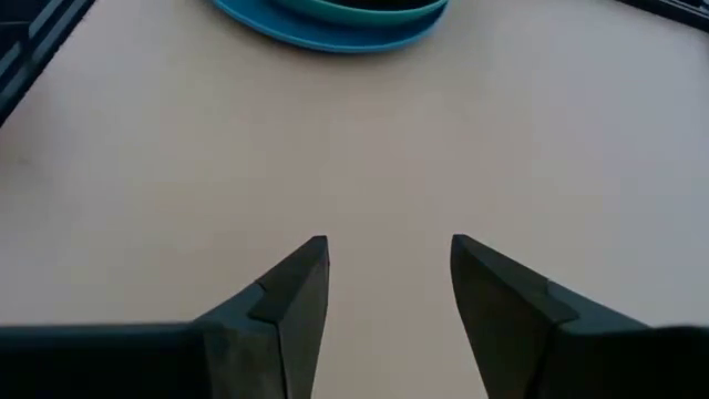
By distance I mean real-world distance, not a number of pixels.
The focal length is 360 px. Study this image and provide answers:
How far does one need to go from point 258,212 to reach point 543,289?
0.599 ft

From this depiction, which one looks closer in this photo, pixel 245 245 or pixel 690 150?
pixel 245 245

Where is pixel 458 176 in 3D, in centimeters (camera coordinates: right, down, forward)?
(8.1, -1.8, 27.9)

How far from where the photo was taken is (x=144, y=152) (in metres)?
0.225

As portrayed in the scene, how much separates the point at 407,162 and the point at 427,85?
0.283 ft

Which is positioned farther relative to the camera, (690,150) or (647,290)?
(690,150)

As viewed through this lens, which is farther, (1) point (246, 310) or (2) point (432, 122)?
(2) point (432, 122)

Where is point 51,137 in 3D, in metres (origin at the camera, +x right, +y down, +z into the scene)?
(-0.181, -0.038, 0.215)

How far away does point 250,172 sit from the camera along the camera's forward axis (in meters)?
0.237

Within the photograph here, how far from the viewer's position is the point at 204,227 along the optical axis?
21.4 cm

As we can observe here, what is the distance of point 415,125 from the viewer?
29.1 centimetres

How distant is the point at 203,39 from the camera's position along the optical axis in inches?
10.89

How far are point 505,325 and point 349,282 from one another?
0.152m

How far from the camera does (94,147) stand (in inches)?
8.61

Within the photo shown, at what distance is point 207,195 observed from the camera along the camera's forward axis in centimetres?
22.3

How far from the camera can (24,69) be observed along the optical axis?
9.02 inches

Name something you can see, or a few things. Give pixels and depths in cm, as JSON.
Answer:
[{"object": "blue plate", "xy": [277, 27], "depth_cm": 27.6}]

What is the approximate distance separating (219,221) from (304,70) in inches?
5.58
